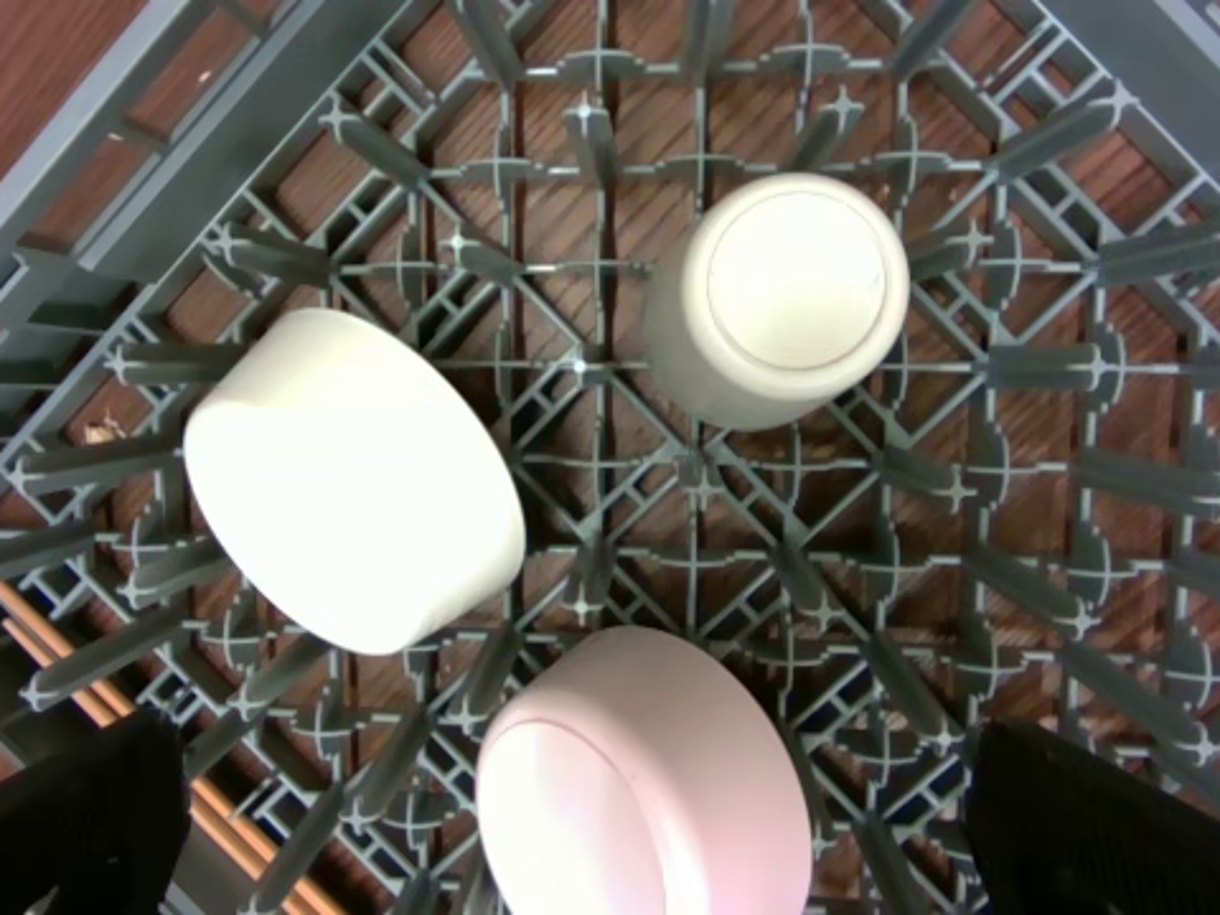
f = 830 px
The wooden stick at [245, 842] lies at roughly 35 cm from the camera.
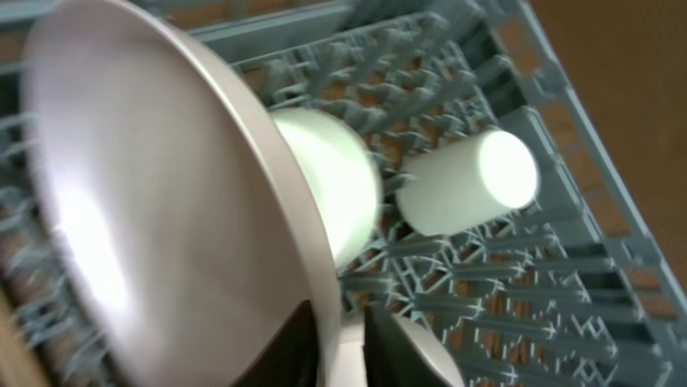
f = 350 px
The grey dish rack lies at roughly 36 cm from the camera.
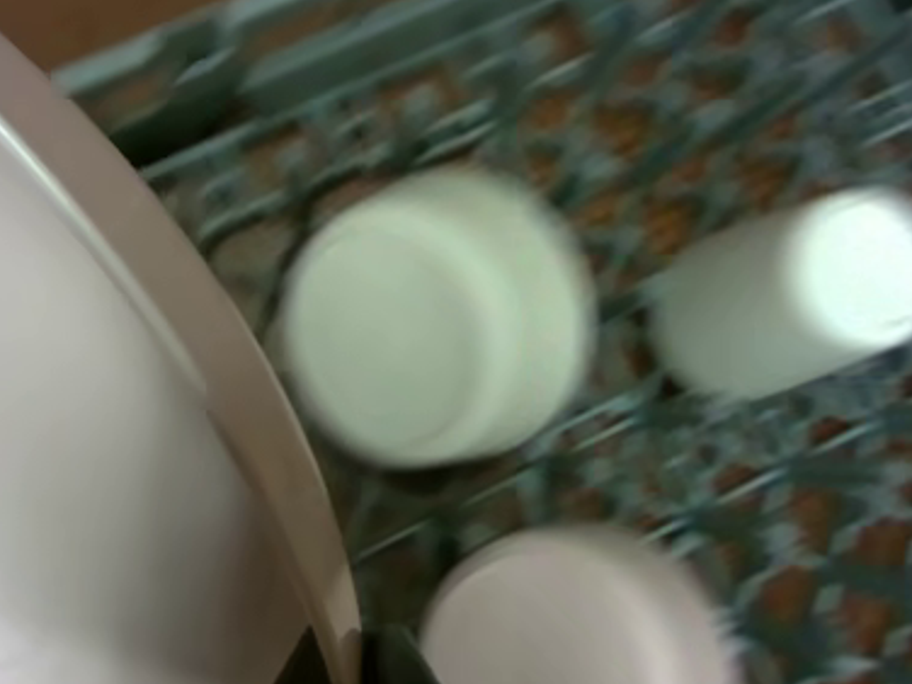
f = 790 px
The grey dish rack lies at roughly 40 cm from the camera.
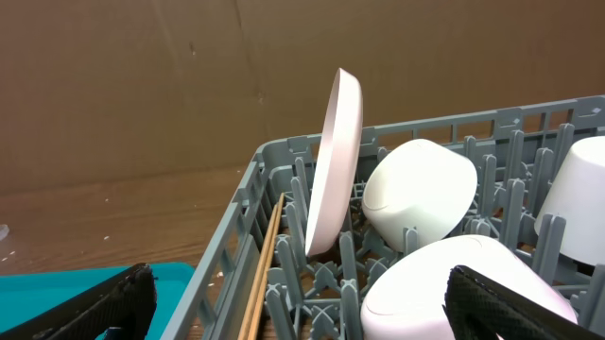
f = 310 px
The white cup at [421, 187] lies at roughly 27 cm from the camera.
